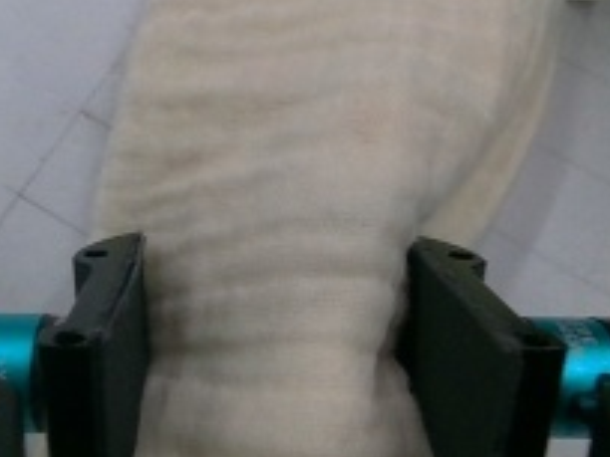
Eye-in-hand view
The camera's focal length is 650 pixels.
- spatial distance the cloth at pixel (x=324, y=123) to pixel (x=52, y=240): 53 mm
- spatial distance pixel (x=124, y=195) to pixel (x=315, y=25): 39 mm
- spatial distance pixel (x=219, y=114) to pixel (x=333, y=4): 26 mm
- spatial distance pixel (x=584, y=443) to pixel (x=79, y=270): 79 mm
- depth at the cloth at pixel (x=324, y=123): 92 mm
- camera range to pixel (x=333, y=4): 103 mm
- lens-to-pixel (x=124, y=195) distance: 95 mm
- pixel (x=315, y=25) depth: 100 mm
